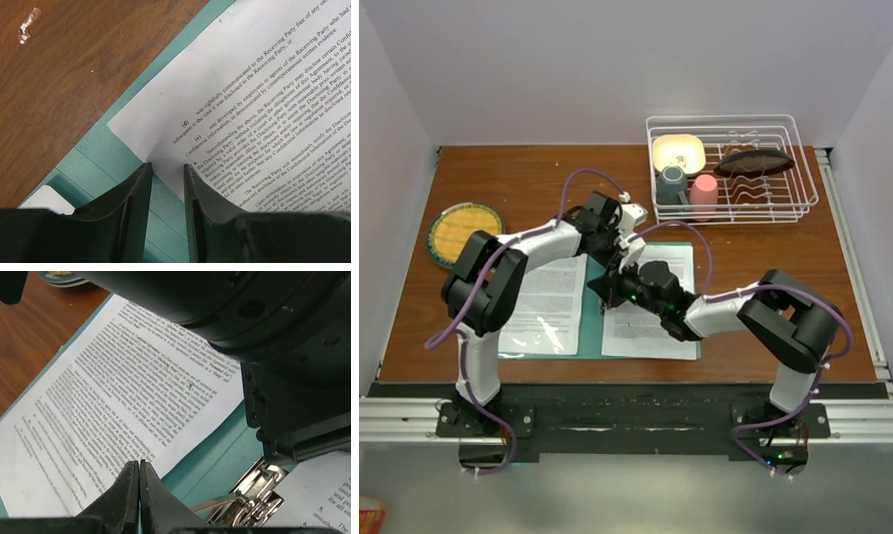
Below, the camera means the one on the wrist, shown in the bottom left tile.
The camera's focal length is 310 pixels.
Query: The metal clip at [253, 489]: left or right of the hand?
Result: Looks like right.
